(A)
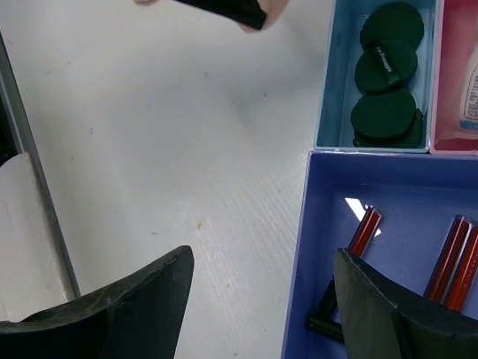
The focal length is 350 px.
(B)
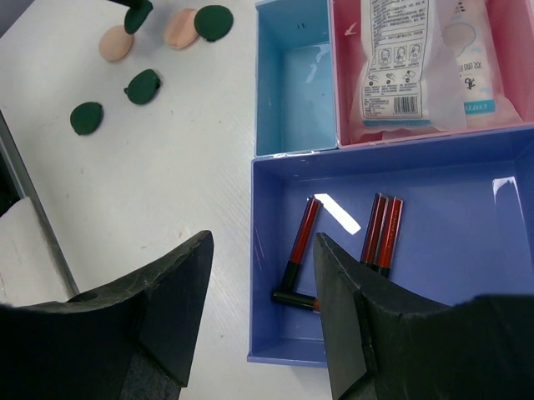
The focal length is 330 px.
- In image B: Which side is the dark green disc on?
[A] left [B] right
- A
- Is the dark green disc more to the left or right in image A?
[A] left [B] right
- B
